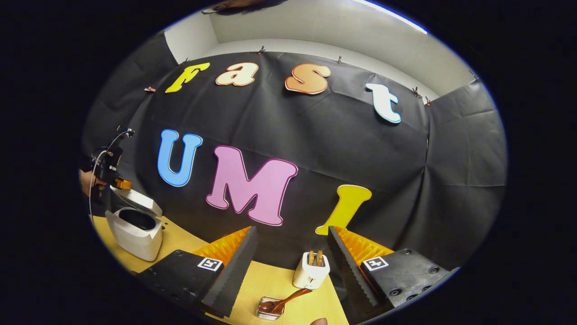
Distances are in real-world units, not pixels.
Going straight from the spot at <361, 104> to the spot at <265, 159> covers 53 centimeters.
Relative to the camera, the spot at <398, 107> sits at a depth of 55 centimeters.
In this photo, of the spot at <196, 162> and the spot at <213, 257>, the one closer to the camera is the spot at <213, 257>.
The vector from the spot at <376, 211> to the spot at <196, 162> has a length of 85 centimeters.
